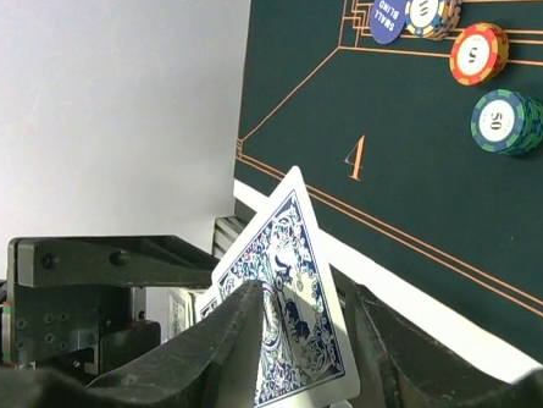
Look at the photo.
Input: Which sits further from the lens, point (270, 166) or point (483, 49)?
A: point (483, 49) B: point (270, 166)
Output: B
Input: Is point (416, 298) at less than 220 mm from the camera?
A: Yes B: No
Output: B
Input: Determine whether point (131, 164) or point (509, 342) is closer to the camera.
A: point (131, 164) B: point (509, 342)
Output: B
